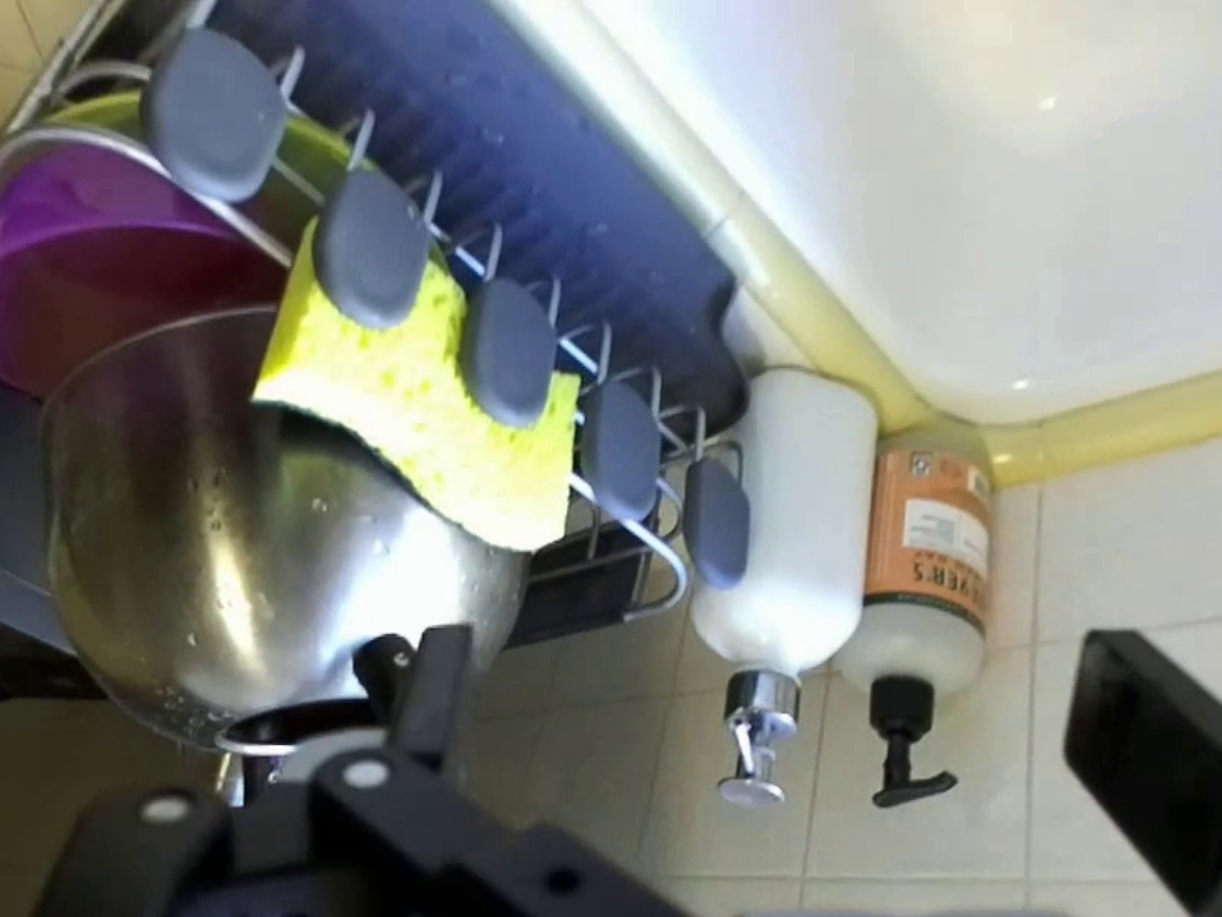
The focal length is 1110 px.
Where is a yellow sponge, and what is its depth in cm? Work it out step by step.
Location: (430, 405)
Edge pixels: (286, 294), (569, 469)
Span in pixels = √((569 - 286)² + (469 - 294)²) = 333 px
Real span ≈ 11.3 cm
Depth = focal length × real span / span in pixels = 1110 × 11.3 / 333 = 37.7 cm
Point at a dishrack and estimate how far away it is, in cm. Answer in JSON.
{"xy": [216, 113], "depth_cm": 35.4}
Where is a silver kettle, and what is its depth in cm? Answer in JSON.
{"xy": [248, 516], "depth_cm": 37.5}
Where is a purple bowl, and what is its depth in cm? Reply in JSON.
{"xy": [94, 257], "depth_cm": 40.0}
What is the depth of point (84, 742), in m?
1.330
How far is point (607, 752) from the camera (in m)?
0.678
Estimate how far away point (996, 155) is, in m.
0.572
